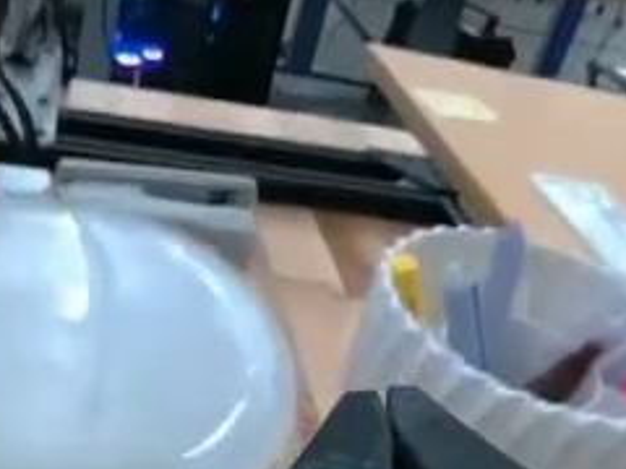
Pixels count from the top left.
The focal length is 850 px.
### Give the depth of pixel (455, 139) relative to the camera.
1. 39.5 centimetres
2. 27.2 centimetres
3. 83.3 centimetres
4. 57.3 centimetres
3

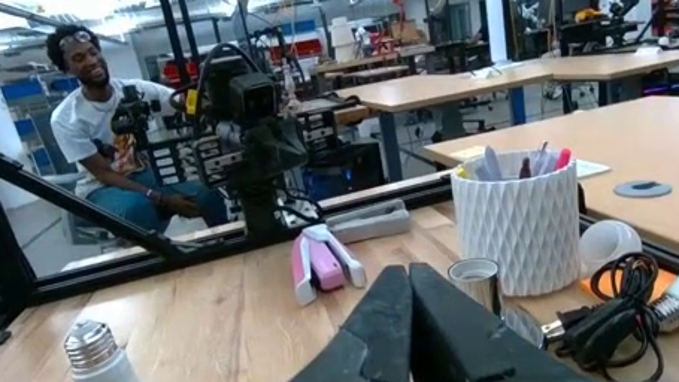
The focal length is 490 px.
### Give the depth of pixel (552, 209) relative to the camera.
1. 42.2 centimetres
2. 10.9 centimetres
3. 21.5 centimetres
1

